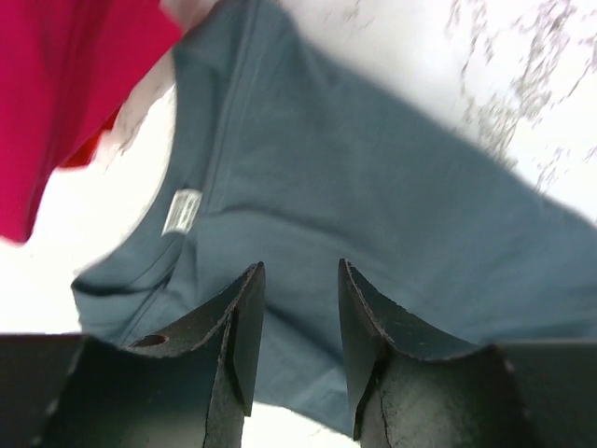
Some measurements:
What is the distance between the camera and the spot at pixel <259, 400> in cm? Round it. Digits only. 26
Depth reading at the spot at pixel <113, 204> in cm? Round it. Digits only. 20
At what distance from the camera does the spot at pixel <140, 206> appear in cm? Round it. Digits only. 21
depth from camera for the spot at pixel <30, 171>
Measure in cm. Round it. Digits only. 11
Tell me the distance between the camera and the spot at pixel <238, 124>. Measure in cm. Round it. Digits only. 19
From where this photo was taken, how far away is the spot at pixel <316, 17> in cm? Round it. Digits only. 18
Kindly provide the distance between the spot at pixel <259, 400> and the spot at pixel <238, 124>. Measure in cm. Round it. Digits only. 19
